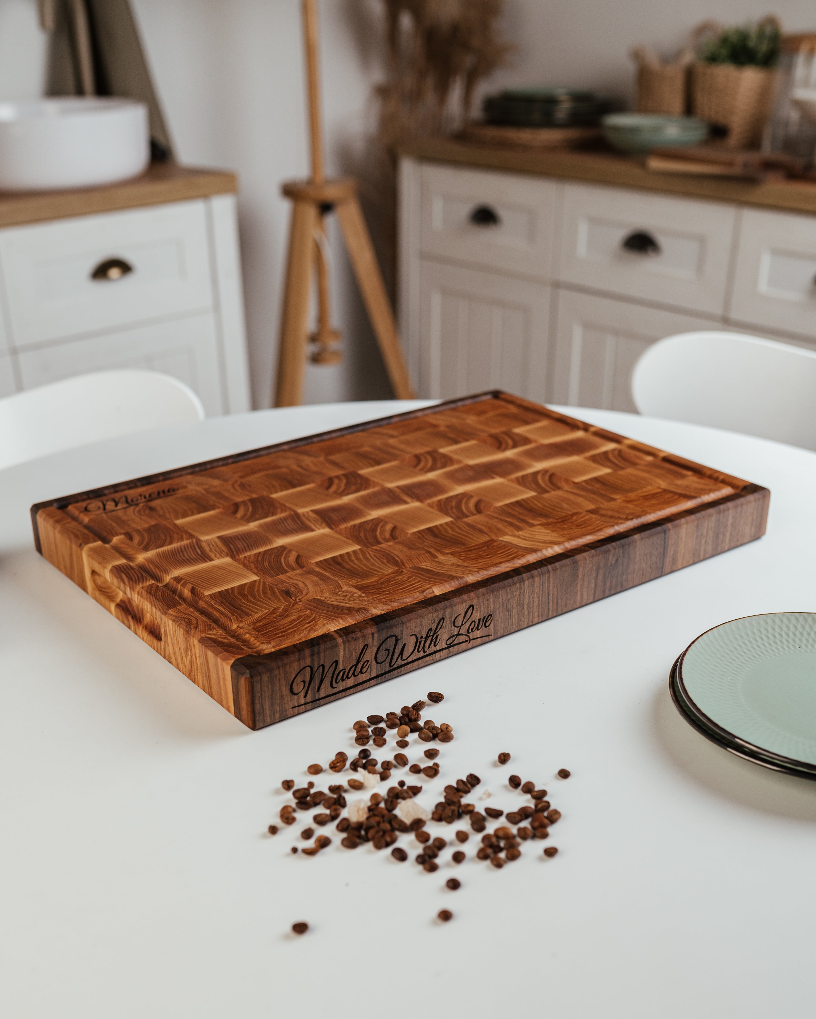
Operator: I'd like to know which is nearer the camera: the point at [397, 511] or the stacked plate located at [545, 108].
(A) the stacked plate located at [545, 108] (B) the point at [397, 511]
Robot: B
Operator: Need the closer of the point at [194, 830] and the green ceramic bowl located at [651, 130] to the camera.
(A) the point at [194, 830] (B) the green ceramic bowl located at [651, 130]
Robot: A
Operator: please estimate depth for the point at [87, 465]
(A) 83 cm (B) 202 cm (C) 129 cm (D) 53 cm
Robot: B
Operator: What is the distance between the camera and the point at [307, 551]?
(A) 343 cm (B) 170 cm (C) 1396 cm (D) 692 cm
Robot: B
